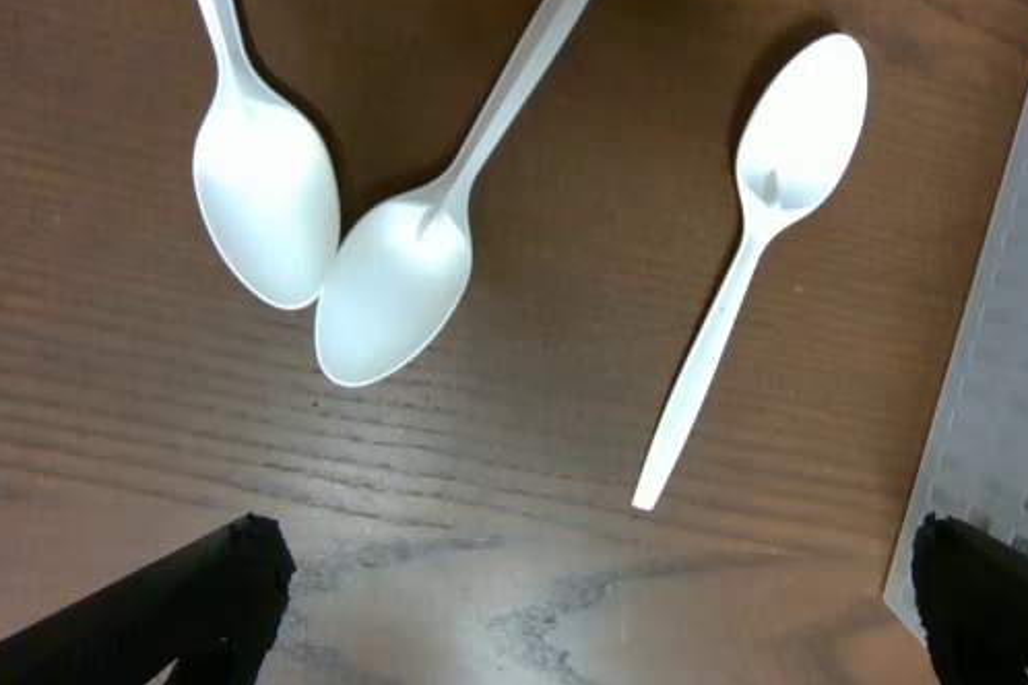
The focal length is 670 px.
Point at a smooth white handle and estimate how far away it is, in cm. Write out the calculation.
Location: (715, 335)
Edge pixels: (639, 508), (754, 236)
Apparent size = √((754 - 639)² + (508 - 236)²) = 295 px
Real size ≈ 10.3 cm
Depth = focal length × real size / apparent size = 670 × 10.3 / 295 = 23.4 cm
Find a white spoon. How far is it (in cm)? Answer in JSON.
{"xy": [806, 122], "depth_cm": 21.8}
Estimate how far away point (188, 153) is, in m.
0.192
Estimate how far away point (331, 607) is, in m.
0.220
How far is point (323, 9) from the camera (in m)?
0.193
